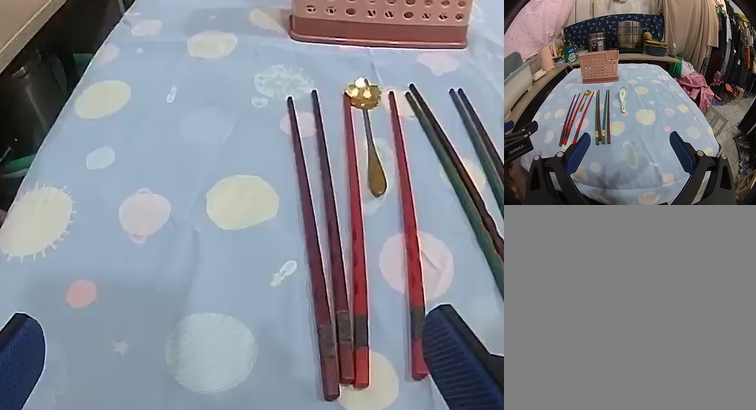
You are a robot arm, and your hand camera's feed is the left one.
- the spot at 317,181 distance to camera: 307 millimetres.
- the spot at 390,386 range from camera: 213 millimetres.
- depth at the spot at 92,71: 422 millimetres.
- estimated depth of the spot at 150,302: 254 millimetres.
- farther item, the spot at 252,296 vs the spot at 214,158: The spot at 214,158.
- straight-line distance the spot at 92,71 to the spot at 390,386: 379 millimetres.
